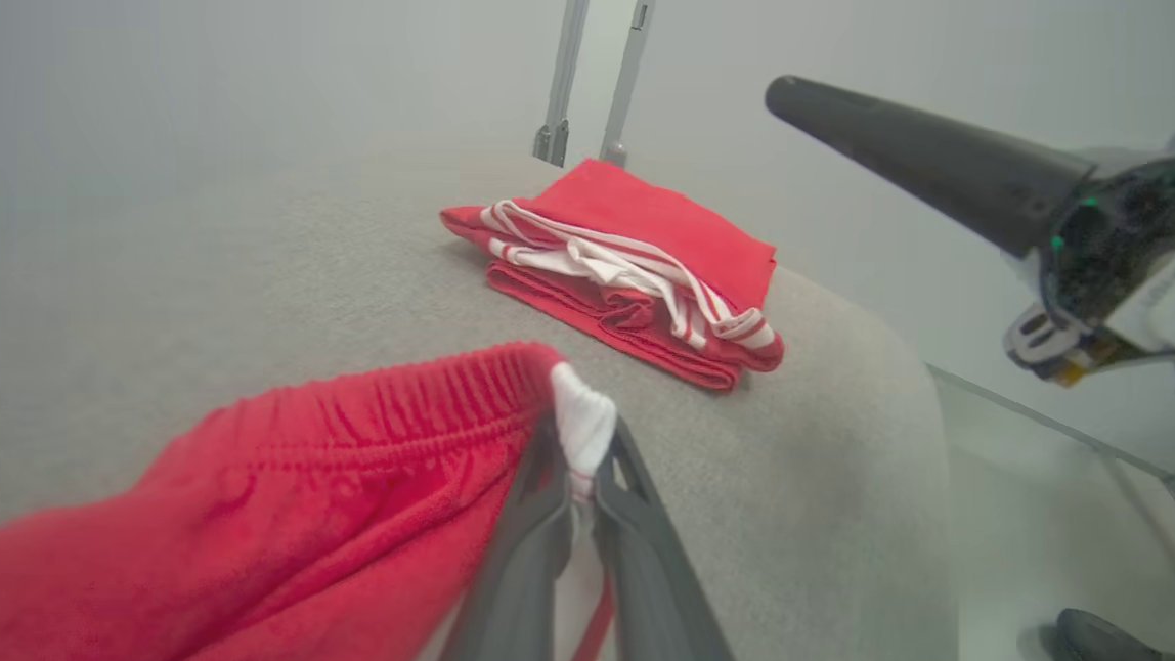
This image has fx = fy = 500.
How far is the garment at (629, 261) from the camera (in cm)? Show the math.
True size ≈ 15.1 cm
Endpoints: (505, 200), (780, 336)
Size in pixels = √((780 − 505)² + (336 − 200)²) = 307 px
Depth = focal length × true size / size in pixels = 500 × 15.1 / 307 = 24.6 cm
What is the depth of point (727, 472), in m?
0.219
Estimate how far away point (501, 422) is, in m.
0.131
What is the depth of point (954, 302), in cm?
82.4
